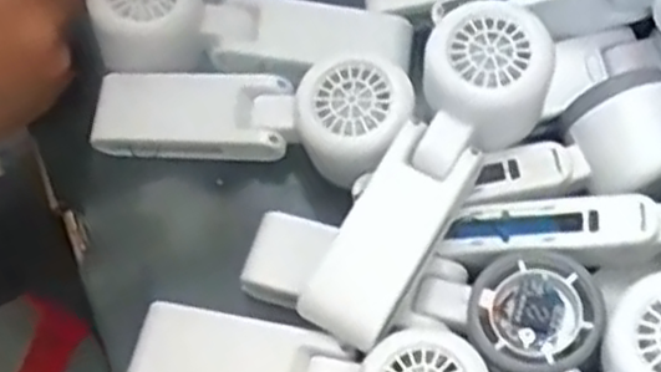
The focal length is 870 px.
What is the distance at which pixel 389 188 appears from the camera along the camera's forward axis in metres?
0.389

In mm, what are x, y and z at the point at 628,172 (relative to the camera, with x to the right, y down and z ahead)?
(145, -6, 427)

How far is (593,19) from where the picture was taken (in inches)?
17.20

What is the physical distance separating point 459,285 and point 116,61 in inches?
8.36

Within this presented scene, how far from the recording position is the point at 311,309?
15.10 inches

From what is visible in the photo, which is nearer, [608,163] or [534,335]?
[534,335]

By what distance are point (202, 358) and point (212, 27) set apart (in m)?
0.176

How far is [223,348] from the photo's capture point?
0.395 metres

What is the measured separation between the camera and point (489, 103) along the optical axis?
0.389 meters

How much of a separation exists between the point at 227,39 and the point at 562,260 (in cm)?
20.7

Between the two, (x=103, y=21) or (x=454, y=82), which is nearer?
(x=454, y=82)

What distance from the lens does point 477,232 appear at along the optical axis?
403 millimetres

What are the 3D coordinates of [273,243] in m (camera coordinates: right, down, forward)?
(-0.028, 0.028, 0.427)

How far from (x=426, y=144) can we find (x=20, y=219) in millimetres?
336

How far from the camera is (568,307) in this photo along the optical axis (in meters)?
0.375

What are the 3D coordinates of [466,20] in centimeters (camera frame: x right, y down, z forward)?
(6.1, -7.4, 40.0)

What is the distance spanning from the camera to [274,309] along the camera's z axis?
1.390ft

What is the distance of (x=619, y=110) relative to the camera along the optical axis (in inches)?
16.46

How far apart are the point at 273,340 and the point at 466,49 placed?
0.514 ft

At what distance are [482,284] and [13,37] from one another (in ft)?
0.877
